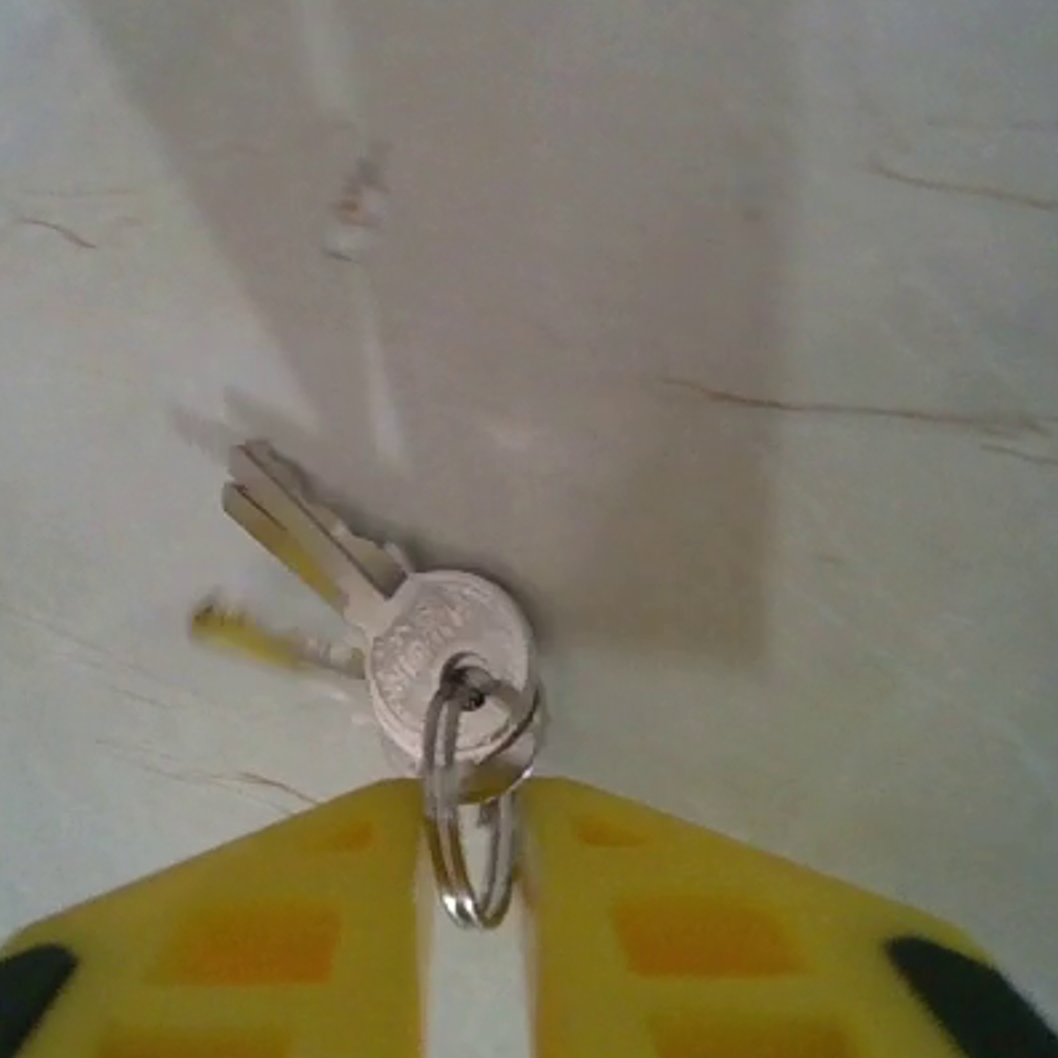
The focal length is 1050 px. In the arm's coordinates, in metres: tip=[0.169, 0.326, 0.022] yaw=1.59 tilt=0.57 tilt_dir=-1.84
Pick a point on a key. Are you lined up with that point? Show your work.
Key: pixel (390, 635)
Where the gripper would land: (502, 801)
Error right in the image: about -0.014 m
Error up in the image: about 0.012 m
Image right, in the arm's axes = (cos(yaw), sin(yaw)) = (cos(1.59), sin(1.59)) = (-0.019, 1.000)
Image up, in the arm's axes = (-sin(yaw), cos(yaw)) = (-1.000, -0.019)
Move = error right * image right + error up * image up = -0.014 * (-0.019, 1.000) + 0.012 * (-1.000, -0.019) = (-0.012, -0.014) m
New position = tip + move = (0.169, 0.326) + (-0.012, -0.014) = (0.157, 0.312) m
Distance to move = sqrt((-0.012)^2 + (-0.014)^2) = 0.018 m
Lined up (within 0.02 m)? 0.018 < 0.02, so yes
